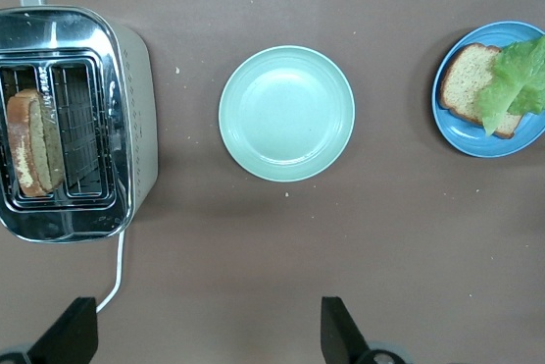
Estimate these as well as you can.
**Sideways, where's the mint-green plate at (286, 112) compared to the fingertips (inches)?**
That's 3 inches right.

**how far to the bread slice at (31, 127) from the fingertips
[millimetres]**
Looks like 277 millimetres.

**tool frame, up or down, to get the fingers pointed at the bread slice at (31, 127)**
It's up.

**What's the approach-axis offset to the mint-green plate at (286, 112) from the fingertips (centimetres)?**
The mint-green plate at (286, 112): 42 centimetres.

